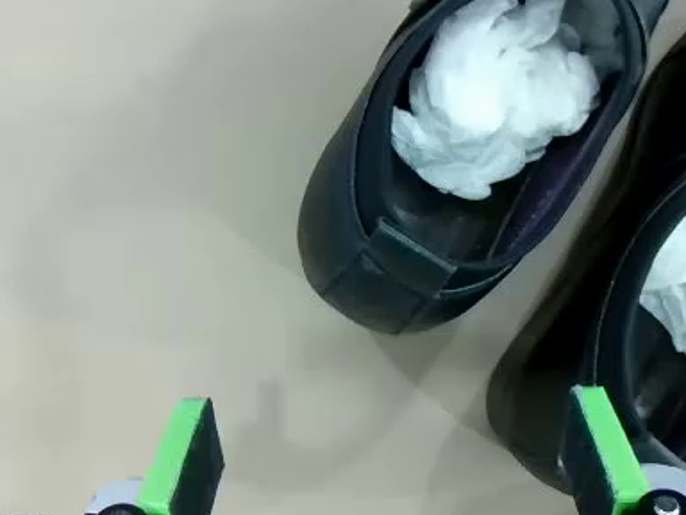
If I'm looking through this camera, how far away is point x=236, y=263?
Approx. 25.7 cm.
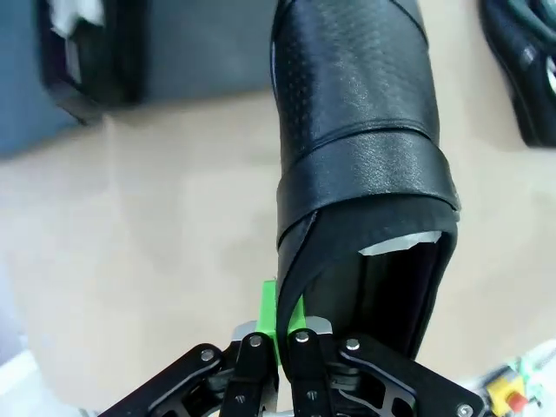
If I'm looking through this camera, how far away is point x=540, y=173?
Approx. 32.9 cm.
